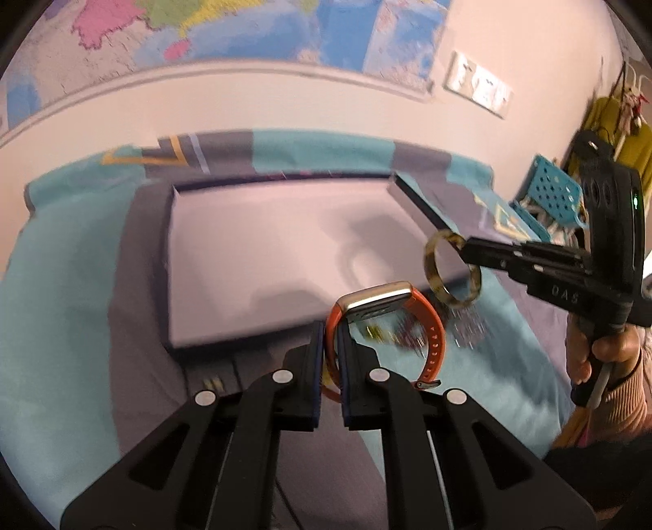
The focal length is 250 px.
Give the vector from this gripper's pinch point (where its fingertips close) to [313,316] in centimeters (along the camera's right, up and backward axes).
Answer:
(-0.9, 0.0, -3.1)

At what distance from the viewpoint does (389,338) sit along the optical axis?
0.635 feet

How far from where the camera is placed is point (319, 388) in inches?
3.01

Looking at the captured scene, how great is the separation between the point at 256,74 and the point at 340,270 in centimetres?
29.3

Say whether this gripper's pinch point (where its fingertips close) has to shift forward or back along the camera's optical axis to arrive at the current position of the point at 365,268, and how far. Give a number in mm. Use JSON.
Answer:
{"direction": "forward", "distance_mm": 110}

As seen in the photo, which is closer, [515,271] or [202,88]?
[515,271]

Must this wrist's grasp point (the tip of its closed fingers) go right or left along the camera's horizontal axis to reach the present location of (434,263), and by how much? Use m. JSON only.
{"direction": "right", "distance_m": 0.073}

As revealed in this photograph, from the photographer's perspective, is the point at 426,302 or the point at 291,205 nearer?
the point at 426,302

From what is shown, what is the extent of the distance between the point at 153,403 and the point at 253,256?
15.1cm

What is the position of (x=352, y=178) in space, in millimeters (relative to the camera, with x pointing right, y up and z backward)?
(33, 113, -322)

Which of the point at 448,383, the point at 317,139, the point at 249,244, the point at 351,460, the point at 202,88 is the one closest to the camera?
the point at 351,460

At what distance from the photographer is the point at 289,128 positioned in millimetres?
349

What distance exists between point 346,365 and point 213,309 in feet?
0.434

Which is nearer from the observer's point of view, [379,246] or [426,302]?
[426,302]

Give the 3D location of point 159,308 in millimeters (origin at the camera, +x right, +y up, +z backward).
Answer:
(-110, -29, -135)

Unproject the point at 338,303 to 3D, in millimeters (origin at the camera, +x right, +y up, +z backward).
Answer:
(5, -20, -122)

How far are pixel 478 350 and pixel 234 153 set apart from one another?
0.395 metres

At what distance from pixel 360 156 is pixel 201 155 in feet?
0.858

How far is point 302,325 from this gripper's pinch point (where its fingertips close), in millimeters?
35

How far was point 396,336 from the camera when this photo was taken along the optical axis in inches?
7.74

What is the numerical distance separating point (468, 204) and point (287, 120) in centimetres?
35.1

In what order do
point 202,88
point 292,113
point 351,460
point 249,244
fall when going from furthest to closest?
1. point 292,113
2. point 202,88
3. point 249,244
4. point 351,460

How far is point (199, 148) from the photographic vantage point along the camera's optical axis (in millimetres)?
297

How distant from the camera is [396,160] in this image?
1.439 ft

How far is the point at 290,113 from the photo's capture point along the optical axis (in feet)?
1.086

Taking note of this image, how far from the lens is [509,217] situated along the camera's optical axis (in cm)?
43.3

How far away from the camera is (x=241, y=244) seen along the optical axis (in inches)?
8.92
